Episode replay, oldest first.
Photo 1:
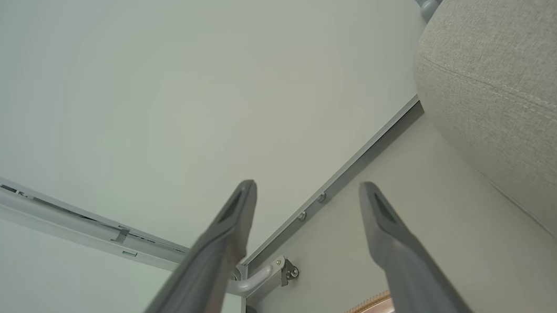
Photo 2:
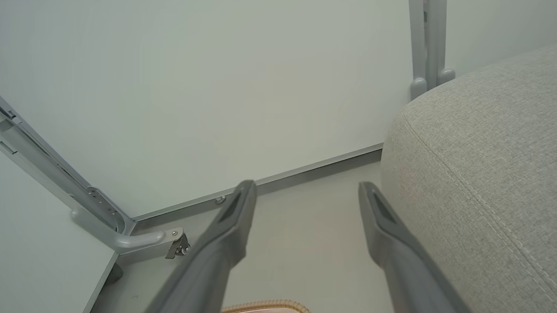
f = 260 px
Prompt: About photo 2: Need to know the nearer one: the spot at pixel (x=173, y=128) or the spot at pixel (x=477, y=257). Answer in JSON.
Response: {"estimate": "spot at pixel (x=477, y=257)"}

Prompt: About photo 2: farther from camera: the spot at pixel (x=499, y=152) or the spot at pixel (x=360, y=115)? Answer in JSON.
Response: {"estimate": "spot at pixel (x=360, y=115)"}

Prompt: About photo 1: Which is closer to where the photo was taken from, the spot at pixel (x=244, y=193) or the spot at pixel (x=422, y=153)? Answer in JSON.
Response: {"estimate": "spot at pixel (x=244, y=193)"}

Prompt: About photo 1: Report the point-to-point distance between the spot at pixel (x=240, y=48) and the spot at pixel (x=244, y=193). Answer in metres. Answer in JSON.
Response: {"estimate_m": 0.533}

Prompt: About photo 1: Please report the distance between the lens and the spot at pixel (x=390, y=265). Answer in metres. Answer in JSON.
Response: {"estimate_m": 0.073}

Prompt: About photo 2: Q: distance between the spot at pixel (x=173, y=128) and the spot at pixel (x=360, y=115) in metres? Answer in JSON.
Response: {"estimate_m": 0.489}

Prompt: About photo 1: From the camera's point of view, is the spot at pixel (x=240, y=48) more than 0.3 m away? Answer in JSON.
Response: {"estimate": true}

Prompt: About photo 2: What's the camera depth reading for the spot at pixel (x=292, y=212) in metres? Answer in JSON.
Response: {"estimate_m": 0.739}

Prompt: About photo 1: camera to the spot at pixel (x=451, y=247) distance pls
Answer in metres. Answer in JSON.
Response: {"estimate_m": 0.461}

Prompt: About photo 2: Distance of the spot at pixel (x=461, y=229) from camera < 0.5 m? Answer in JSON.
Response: {"estimate": true}

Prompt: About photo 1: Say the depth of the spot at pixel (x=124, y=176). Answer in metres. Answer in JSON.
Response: {"estimate_m": 0.714}

